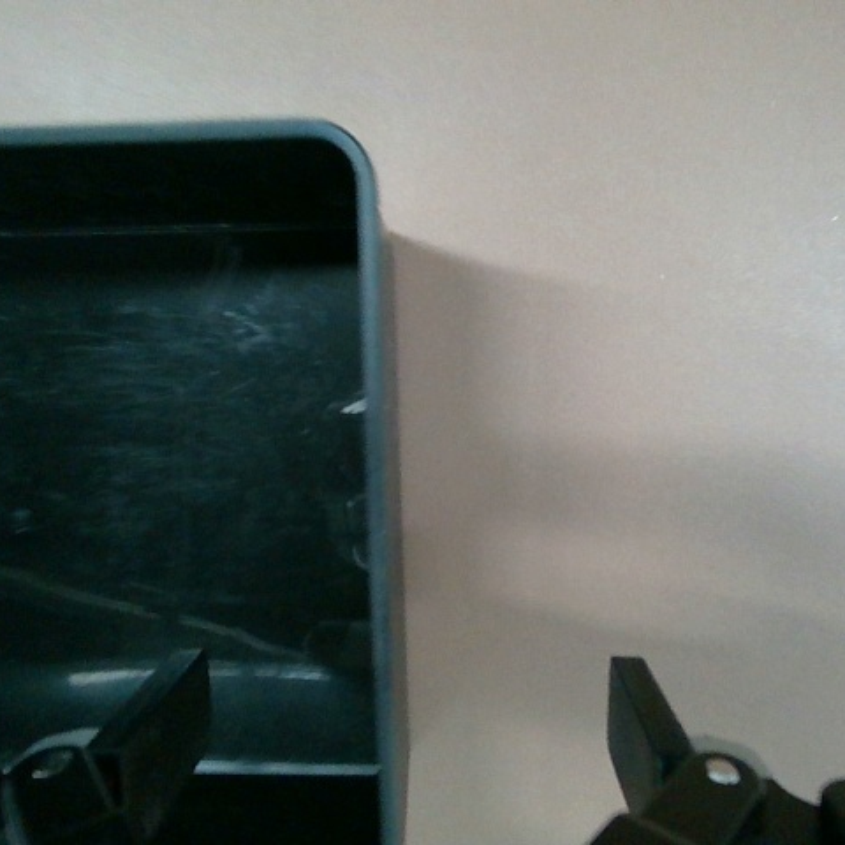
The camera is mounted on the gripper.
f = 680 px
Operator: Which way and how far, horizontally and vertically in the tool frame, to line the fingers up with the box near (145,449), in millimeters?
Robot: Left by 109 mm, up by 39 mm
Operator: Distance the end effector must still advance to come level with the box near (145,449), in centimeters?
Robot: 10.3 cm
